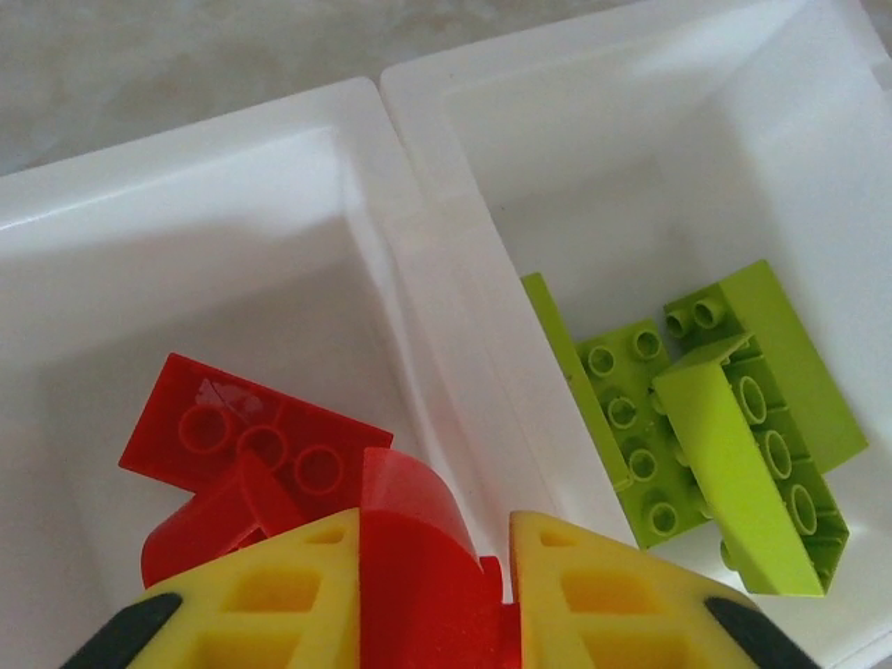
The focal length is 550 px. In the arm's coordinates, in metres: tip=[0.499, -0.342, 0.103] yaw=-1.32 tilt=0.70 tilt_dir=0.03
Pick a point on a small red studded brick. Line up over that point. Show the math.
Small red studded brick: at (418, 572)
Spot straight below the gripper: (441, 539)
Offset right in the picture: about -0.007 m
Offset up in the picture: about -0.001 m
Picture right, in the arm's axes = (cos(yaw), sin(yaw)) = (cos(-1.32), sin(-1.32)) = (0.248, -0.969)
Picture up, in the arm's axes = (-sin(yaw), cos(yaw)) = (0.969, 0.248)
Move = offset right * picture right + offset up * picture up = -0.007 * (0.248, -0.969) + (-0.001) * (0.969, 0.248) = (-0.003, 0.007) m
Goal = tip + move = (0.499, -0.342) + (-0.003, 0.007) = (0.496, -0.335) m
Length of the move = sqrt((-0.003)^2 + 0.007^2) = 0.008 m
Lined up to begin with (within 0.02 m)? 0.008 < 0.02, so yes
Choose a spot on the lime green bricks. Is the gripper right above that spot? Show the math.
Lime green bricks: at (698, 418)
Spot straight below the gripper: (441, 539)
Offset right in the picture: about 0.074 m
Offset up in the picture: about 0.024 m
Picture right, in the arm's axes = (cos(yaw), sin(yaw)) = (cos(-1.32), sin(-1.32)) = (0.248, -0.969)
Picture up, in the arm's axes = (-sin(yaw), cos(yaw)) = (0.969, 0.248)
Move = offset right * picture right + offset up * picture up = 0.074 * (0.248, -0.969) + 0.024 * (0.969, 0.248) = (0.042, -0.066) m
Goal = tip + move = (0.499, -0.342) + (0.042, -0.066) = (0.541, -0.408) m
Length of the move = sqrt(0.042^2 + (-0.066)^2) = 0.078 m
Lined up (within 0.02 m)? 0.078 >= 0.02, so no
